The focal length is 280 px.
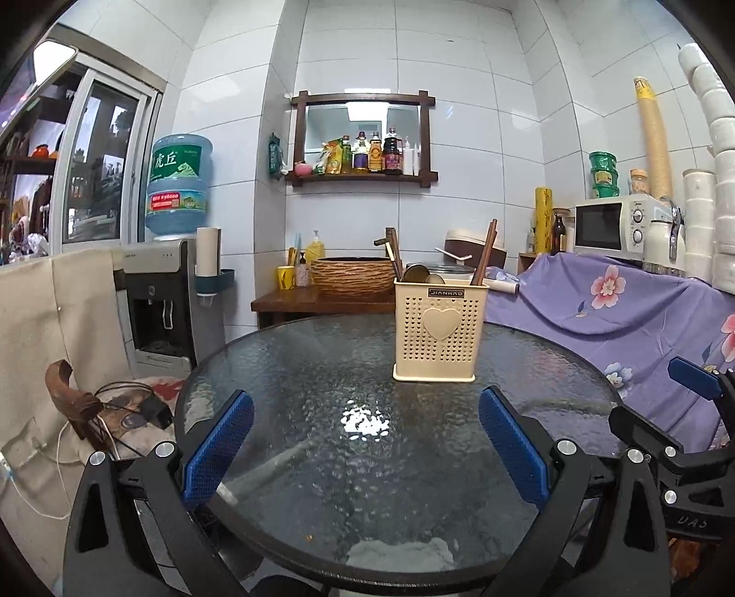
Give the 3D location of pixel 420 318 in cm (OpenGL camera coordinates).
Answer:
(7.9, -1.4, -41.1)

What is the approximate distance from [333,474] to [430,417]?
0.151 meters

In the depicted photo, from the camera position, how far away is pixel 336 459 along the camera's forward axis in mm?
265

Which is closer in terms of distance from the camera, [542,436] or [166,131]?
[542,436]

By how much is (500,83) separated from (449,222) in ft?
3.390

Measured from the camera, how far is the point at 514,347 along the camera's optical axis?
576 mm

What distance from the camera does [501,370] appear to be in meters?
0.462

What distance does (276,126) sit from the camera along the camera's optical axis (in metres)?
1.101

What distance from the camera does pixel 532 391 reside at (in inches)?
15.04

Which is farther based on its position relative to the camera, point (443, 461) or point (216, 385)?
point (216, 385)

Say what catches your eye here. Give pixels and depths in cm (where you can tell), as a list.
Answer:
- round dark glass table (321, 390)
- water dispenser (161, 298)
- cream perforated utensil holder (439, 331): 40.9 cm
- woven basin (351, 275): 102.9 cm

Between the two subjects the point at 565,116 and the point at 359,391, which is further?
the point at 565,116

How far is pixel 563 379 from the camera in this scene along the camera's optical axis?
40.7 cm

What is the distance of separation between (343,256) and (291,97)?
3.255ft

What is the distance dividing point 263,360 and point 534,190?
64.21 inches

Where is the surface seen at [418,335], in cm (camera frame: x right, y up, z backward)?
(7.7, -4.0, -41.6)

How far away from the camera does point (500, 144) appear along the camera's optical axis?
127.7 cm

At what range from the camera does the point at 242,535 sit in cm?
15.3
